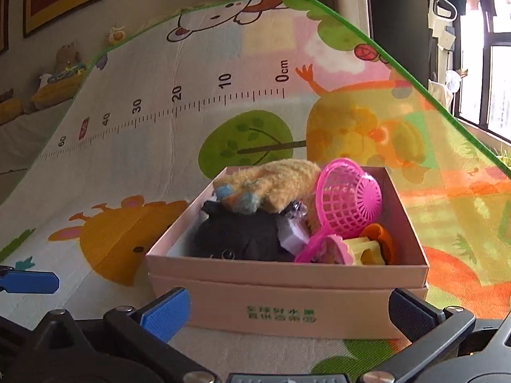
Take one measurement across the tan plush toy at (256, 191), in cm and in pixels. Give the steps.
Real span ≈ 8.8 cm
Endpoints: (221, 201), (318, 175)
Span in pixels = √((318 − 221)² + (201 − 175)²) = 100 px
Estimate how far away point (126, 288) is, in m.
0.27
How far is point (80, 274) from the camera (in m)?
0.29
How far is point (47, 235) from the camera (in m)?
0.36
